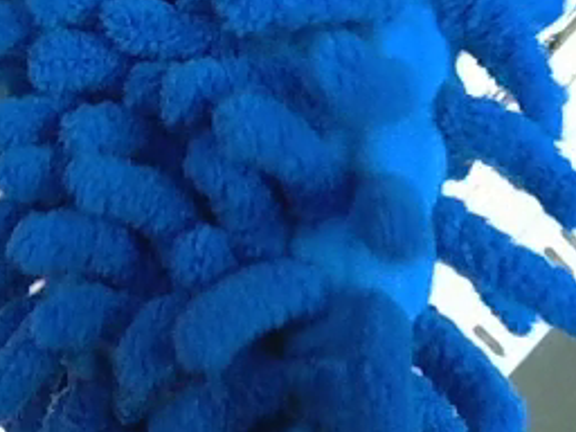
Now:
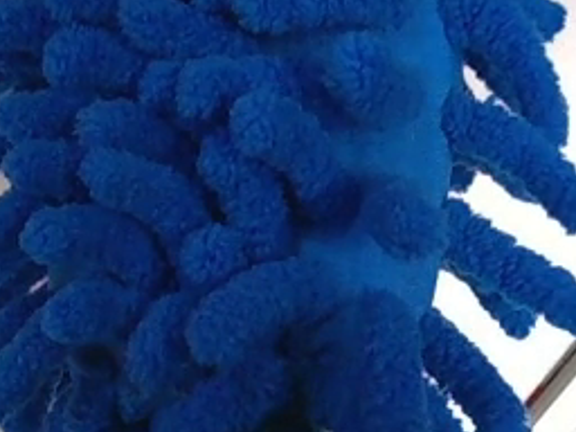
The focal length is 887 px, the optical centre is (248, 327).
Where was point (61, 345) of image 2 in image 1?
moved
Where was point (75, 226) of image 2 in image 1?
moved
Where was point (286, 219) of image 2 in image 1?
moved
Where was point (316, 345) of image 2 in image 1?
moved
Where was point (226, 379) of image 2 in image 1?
moved
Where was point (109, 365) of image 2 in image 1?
moved
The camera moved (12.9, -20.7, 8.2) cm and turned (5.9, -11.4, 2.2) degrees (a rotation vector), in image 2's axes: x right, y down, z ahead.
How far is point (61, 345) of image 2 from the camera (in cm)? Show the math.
In image 1: it moved, so can't triangulate
Depth ≈ 11.3 cm
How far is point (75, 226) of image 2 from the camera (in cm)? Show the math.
In image 1: it moved, so can't triangulate
Depth ≈ 10.7 cm
